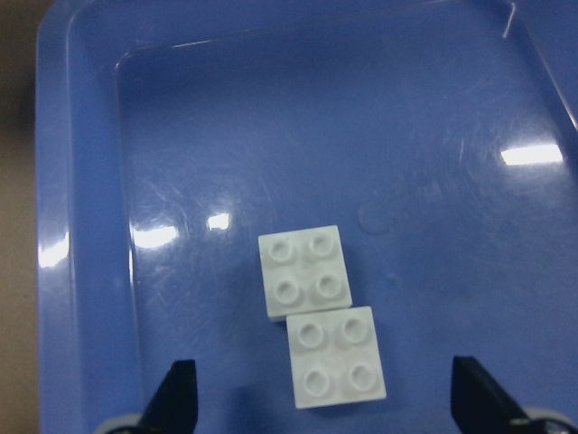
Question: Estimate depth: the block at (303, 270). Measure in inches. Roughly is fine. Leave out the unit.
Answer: 6

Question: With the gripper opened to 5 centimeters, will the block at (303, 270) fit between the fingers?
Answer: yes

